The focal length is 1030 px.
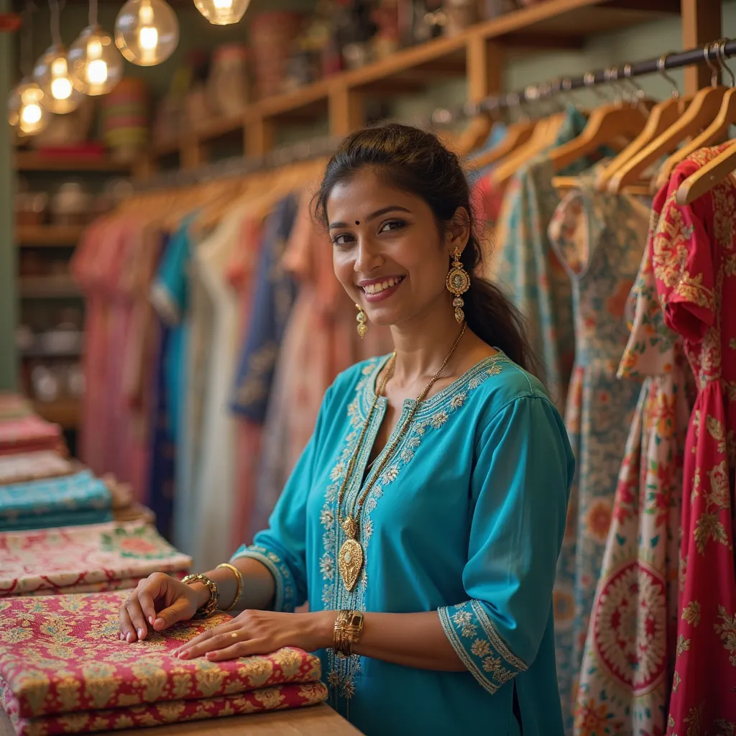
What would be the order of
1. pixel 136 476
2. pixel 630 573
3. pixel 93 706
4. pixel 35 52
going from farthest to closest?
pixel 35 52, pixel 136 476, pixel 630 573, pixel 93 706

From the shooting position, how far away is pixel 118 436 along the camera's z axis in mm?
5109

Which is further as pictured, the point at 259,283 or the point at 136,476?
the point at 136,476

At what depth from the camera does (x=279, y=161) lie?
12.8 feet

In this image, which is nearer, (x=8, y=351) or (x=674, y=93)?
(x=674, y=93)

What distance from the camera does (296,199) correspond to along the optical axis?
3.40 m

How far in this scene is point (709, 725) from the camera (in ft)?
5.39

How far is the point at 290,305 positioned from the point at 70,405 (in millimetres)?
2898

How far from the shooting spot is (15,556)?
179 centimetres

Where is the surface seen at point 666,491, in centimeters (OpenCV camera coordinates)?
(51, 21, 177)

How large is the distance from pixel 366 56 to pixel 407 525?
8.04ft

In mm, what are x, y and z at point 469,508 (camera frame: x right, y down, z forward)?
(141, 195, 1438)

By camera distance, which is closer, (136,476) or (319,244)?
(319,244)

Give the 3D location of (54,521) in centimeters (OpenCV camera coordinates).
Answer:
(-63, 31, 210)

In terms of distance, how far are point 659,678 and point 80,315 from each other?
17.3 ft

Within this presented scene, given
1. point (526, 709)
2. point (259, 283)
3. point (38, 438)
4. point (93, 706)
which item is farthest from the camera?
point (259, 283)

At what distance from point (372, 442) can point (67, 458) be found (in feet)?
4.94

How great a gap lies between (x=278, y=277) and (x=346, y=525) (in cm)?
203

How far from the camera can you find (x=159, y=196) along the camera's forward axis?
17.5 feet

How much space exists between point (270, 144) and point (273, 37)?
475 mm

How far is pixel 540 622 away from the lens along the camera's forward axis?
4.46 feet

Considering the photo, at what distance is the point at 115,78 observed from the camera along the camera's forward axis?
2221mm

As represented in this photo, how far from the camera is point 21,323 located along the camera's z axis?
6266 millimetres
